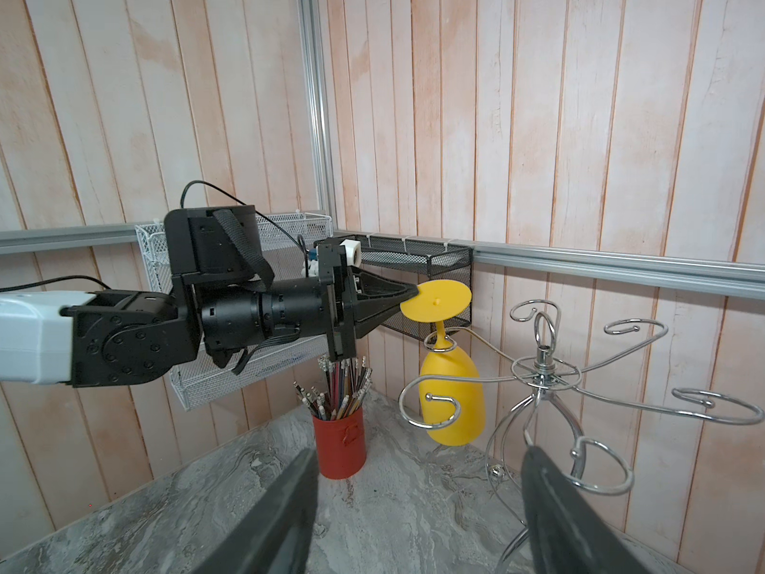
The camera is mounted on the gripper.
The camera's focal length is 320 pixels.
[INFO] the rack seen at (548, 369) approach depth from the gripper tips: 14.3 centimetres
[INFO] the rack seen at (548, 369) lateral side relative to the gripper: right
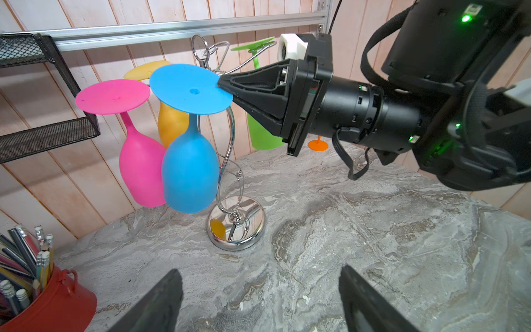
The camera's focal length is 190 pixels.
[INFO] the red pencil cup seen at (61, 310) approach depth from the gripper tips: 10.8 centimetres
[INFO] the red pencil cup seen at (61, 310) lateral side relative to the gripper: left
